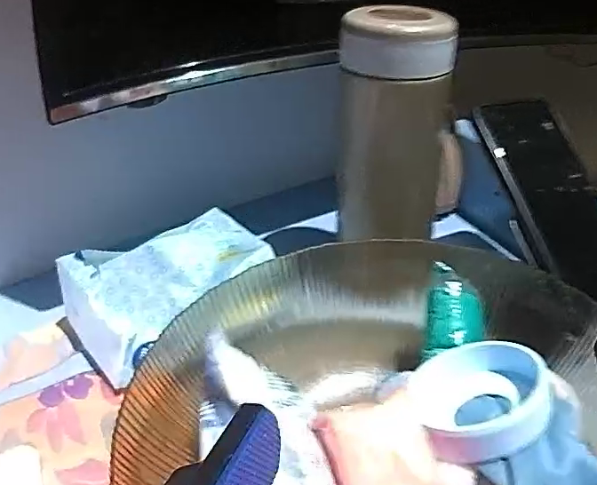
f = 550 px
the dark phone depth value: 319 mm
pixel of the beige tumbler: (397, 129)
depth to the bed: not in this picture
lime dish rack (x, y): can't see any lime dish rack
